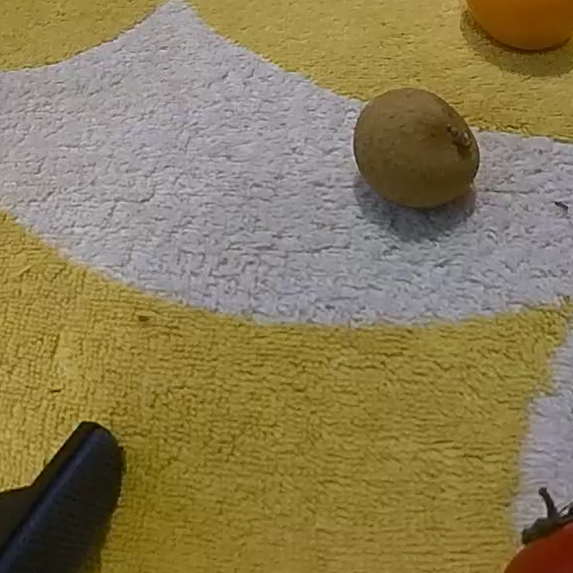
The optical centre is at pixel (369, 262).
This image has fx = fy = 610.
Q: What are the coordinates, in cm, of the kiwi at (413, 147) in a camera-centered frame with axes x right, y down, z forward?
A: 1.0, -2.3, 12.7
